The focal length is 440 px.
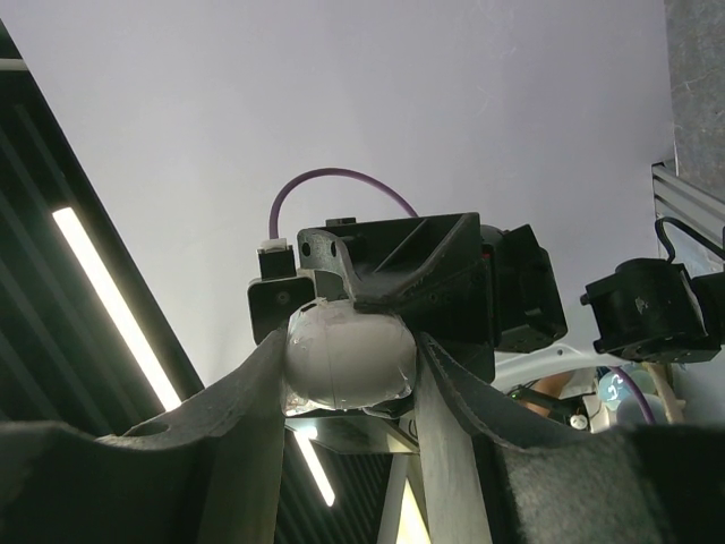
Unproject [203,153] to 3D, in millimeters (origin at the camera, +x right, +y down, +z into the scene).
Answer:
(-266, -202, 747)

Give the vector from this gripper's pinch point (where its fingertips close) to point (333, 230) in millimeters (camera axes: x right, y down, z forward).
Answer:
(-12, -43, 82)

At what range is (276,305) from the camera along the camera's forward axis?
278mm

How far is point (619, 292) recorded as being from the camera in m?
0.40

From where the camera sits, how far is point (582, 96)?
610 mm

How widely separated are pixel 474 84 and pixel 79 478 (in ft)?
2.25

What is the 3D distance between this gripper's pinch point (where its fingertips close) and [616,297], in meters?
0.34

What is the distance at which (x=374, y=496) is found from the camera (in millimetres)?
4743

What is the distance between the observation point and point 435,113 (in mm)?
657

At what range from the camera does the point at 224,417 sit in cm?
7.6

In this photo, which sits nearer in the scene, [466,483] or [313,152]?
[466,483]

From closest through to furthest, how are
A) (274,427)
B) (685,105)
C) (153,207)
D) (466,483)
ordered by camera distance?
1. (466,483)
2. (274,427)
3. (685,105)
4. (153,207)

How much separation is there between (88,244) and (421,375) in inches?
79.34

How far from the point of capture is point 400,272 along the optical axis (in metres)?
0.17

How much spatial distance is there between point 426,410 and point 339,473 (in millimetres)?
4335

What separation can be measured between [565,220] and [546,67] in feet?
0.75

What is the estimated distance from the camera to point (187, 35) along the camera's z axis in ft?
2.20

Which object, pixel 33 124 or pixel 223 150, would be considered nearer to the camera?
pixel 223 150

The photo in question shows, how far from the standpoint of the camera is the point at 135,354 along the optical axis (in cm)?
183.0

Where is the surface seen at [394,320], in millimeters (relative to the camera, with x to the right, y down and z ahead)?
(10, 14, 133)

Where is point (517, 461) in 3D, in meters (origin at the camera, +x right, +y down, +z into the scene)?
(0.017, 0.020, 0.048)

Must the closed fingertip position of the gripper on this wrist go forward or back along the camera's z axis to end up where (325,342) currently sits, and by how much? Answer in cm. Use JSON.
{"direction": "back", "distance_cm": 2.5}

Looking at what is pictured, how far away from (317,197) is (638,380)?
0.64 meters

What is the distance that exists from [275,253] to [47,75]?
73.6 centimetres

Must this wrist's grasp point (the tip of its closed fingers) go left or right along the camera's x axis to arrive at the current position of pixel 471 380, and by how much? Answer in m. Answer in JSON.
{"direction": "right", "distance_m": 0.026}

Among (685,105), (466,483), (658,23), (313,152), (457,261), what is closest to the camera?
(466,483)

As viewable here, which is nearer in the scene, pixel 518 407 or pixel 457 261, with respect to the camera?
pixel 518 407
